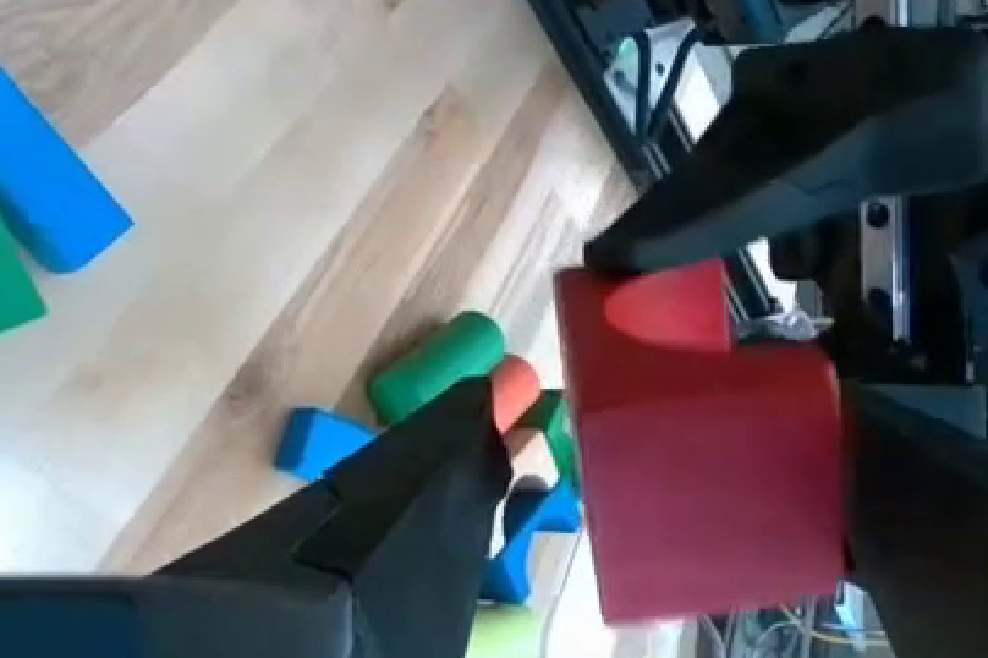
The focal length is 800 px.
* **the red block at pixel 715,429 distance from lens:** 3.7 inches
